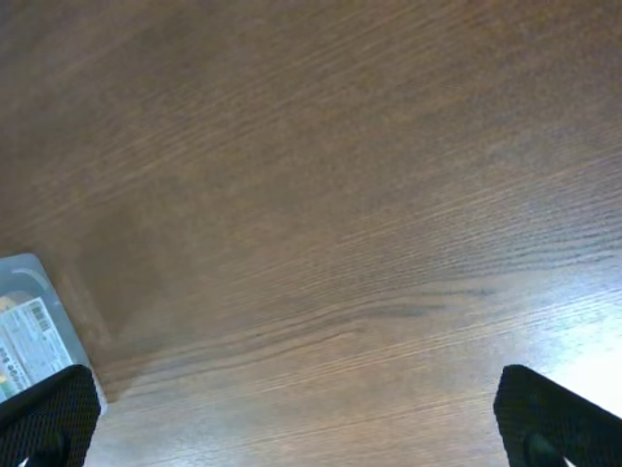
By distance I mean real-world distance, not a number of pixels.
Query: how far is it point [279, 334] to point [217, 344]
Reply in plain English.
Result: Around 56 millimetres.
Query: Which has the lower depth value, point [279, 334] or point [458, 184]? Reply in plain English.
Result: The nearer one is point [458, 184].
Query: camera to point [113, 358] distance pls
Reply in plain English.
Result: Its depth is about 375 millimetres.
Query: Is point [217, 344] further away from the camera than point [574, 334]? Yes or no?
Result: Yes.
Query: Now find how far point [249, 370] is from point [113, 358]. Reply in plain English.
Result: About 131 millimetres.
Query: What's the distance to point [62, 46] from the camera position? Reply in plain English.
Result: Its depth is about 328 millimetres.
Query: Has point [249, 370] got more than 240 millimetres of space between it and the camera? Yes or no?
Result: Yes.
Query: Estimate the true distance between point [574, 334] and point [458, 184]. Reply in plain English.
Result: approx 131 millimetres
